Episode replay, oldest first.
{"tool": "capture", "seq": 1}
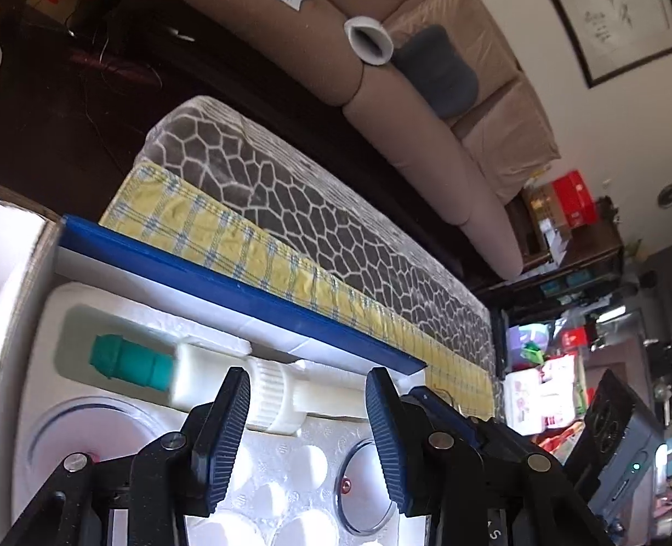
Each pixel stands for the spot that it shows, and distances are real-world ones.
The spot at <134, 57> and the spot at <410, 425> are 98.8 cm apart.
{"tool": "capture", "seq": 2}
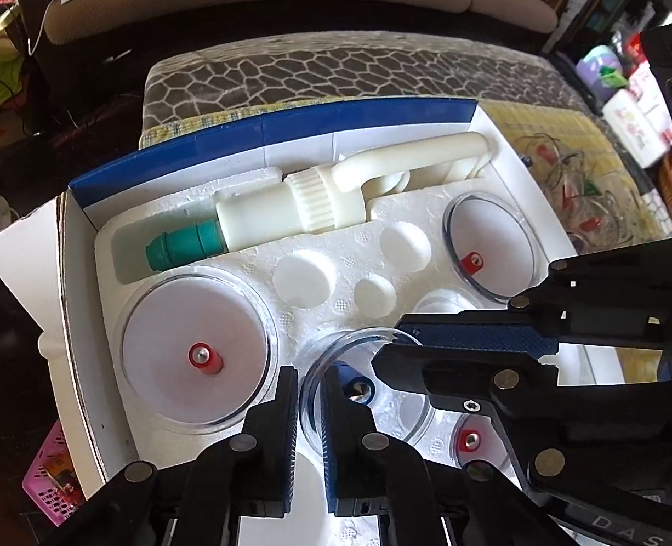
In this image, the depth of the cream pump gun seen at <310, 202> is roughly 16.5 cm.
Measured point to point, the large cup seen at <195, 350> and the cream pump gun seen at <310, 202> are 9.1 cm apart.
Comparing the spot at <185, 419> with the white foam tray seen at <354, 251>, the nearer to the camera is the spot at <185, 419>.
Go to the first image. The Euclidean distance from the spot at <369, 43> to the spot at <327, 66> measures 24.0 cm.
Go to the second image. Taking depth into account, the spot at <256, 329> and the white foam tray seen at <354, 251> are 6.2 cm apart.
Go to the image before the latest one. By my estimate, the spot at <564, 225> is 193.1 cm from the camera.
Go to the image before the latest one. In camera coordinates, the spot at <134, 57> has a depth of 63.9 cm.
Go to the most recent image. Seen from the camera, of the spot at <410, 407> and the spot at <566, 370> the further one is the spot at <566, 370>.
